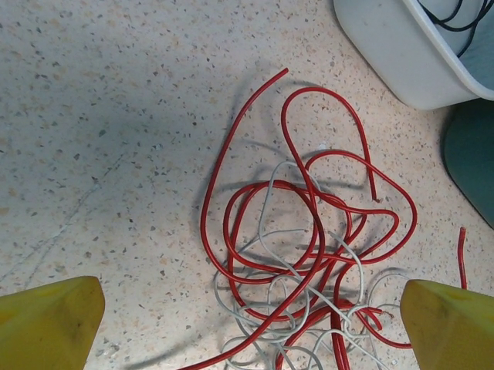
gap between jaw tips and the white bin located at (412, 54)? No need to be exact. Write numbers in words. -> twenty-one centimetres
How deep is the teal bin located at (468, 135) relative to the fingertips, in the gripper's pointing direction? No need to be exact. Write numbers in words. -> eighteen centimetres
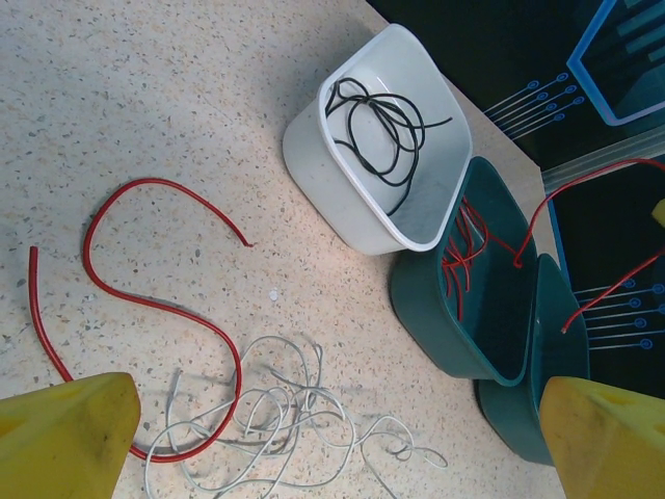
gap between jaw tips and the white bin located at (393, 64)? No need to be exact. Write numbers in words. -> forty-four centimetres
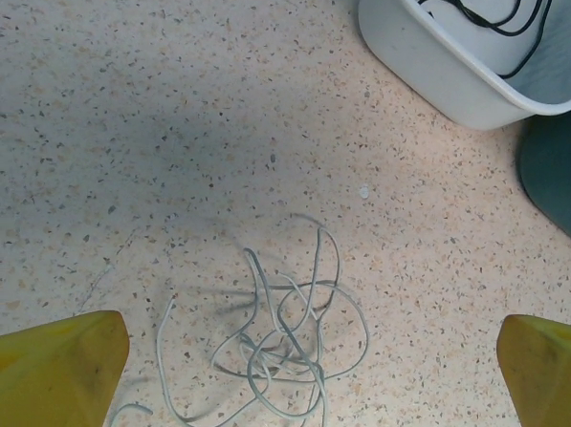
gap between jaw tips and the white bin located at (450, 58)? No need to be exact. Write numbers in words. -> nineteen centimetres
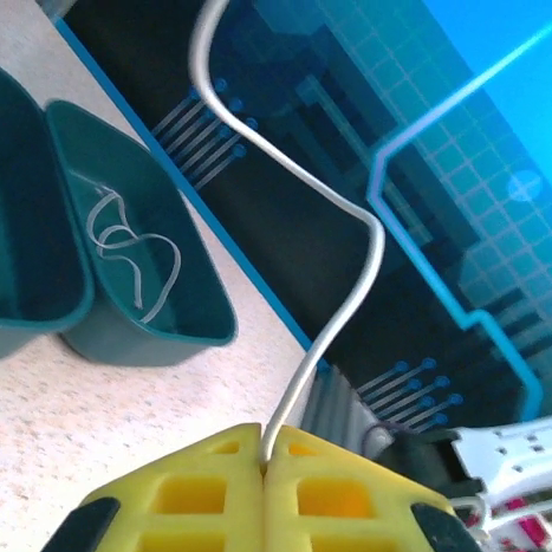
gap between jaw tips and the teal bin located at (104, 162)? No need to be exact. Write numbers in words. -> forty-four centimetres
